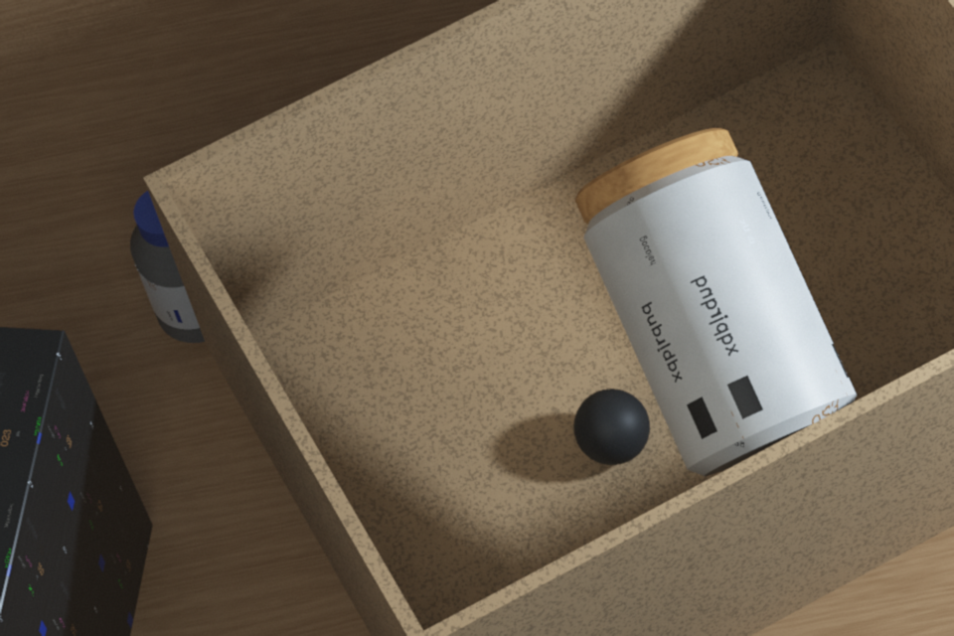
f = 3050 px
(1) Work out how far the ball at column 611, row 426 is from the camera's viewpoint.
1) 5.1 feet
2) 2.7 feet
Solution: 1
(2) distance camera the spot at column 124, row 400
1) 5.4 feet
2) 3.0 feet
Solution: 1
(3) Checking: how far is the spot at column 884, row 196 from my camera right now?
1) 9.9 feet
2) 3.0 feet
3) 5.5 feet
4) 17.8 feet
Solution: 3
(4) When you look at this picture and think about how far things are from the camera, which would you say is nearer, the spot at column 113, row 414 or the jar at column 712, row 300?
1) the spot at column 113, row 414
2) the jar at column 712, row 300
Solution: 2
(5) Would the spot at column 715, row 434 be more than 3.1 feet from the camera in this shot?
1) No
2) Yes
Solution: 2
